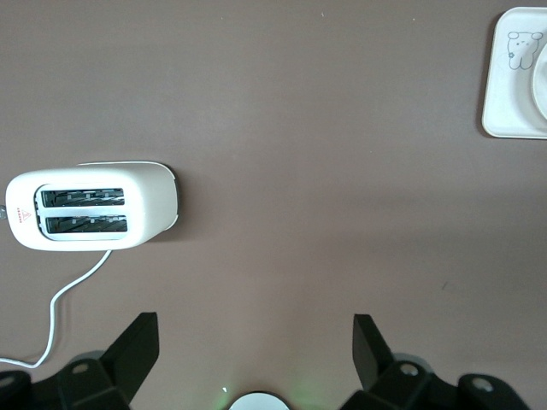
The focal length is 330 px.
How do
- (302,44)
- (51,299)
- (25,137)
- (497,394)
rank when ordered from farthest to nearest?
(51,299) > (25,137) > (302,44) > (497,394)

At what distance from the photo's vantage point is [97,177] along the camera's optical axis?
1.616ft

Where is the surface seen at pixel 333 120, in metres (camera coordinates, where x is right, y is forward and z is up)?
(0.107, 0.615, 0.163)

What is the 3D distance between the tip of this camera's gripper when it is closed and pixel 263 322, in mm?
554

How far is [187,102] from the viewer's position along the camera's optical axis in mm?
616

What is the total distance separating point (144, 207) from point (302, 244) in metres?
0.30

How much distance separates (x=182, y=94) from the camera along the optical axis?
0.61 m

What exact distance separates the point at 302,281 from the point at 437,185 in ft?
1.05

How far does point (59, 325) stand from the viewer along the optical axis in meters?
0.70

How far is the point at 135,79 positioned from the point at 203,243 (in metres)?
0.34

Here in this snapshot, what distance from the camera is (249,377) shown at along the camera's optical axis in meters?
0.71

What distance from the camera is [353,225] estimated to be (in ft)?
2.13

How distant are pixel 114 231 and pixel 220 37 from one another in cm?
38.5

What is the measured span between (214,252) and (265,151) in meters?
0.23

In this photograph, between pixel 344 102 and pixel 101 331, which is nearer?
pixel 344 102

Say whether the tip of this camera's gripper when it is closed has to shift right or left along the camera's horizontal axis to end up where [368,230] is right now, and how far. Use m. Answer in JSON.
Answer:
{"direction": "right", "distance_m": 0.192}

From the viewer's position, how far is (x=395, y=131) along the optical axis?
61.5cm

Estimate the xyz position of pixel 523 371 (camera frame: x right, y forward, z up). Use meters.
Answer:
(0.521, 0.693, -0.342)

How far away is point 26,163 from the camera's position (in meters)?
0.65

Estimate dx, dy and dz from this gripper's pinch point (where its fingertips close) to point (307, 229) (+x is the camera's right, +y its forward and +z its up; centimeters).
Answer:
(7.1, 48.8, 2.2)

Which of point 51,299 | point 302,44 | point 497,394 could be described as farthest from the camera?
point 51,299

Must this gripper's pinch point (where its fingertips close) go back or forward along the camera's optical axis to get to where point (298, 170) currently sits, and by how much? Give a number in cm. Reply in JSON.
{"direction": "forward", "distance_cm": 46.8}

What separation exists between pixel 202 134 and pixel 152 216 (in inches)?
7.52

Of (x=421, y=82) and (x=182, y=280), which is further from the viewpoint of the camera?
(x=182, y=280)

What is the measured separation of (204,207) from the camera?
0.65 metres

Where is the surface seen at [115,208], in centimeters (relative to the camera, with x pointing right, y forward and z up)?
(-24.5, 50.4, 0.0)
